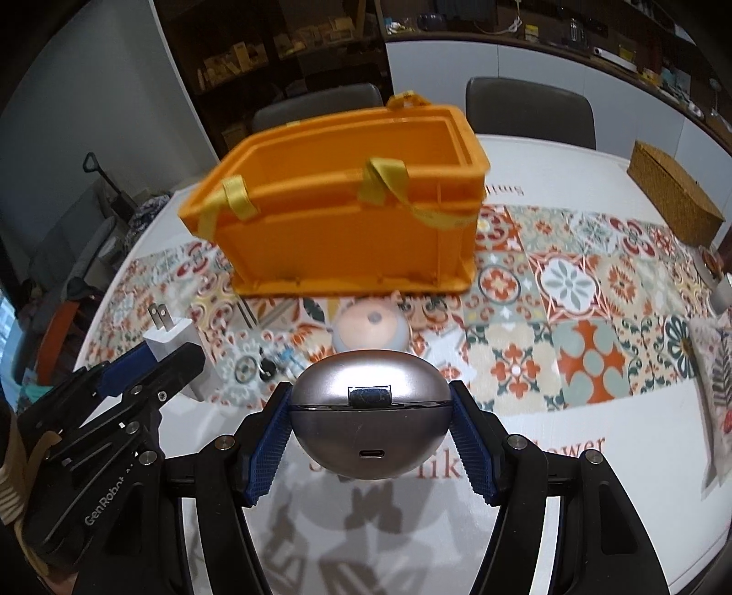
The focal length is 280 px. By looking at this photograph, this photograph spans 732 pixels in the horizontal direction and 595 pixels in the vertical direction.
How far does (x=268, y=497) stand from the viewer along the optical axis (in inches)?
8.18

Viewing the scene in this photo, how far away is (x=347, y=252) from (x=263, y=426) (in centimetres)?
20.9

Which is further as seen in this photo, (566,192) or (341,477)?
(566,192)

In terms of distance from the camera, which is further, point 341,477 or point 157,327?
point 341,477

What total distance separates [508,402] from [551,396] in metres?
0.044

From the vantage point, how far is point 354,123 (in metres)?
0.299

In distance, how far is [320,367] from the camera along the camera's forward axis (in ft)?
0.343

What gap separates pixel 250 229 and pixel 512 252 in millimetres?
297

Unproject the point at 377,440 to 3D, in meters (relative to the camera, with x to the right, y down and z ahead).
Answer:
(0.003, 0.043, 0.091)

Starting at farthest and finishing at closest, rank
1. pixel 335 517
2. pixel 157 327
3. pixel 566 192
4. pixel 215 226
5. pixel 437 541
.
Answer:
pixel 566 192, pixel 215 226, pixel 335 517, pixel 437 541, pixel 157 327

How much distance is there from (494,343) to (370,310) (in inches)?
4.90

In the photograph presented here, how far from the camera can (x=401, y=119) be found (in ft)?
0.940

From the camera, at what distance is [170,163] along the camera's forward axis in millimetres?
1316

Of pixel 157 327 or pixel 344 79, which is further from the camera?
pixel 344 79

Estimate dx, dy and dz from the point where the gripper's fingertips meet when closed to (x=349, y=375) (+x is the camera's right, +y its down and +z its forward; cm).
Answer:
(-0.8, -1.5, -3.0)

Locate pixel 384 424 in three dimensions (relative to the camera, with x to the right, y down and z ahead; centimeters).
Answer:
(0.5, 3.7, 9.1)

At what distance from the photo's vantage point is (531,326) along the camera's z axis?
0.841 ft

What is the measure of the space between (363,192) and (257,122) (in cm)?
70.1

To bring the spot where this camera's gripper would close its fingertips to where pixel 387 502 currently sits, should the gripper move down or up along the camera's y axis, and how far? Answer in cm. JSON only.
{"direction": "down", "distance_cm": 11.7}

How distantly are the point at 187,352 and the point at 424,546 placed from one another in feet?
0.729

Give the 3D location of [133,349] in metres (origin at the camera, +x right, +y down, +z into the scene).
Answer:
(-0.144, 0.021, 0.126)

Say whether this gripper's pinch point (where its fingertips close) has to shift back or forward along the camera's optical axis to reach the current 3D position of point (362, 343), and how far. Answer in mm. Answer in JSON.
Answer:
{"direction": "forward", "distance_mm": 116}

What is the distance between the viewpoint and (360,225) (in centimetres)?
23.0

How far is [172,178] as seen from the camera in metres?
1.415

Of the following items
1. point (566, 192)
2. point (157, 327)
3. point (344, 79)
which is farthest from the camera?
point (344, 79)

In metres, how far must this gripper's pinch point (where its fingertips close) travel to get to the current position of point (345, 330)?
0.131

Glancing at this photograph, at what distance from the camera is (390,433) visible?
9.2cm
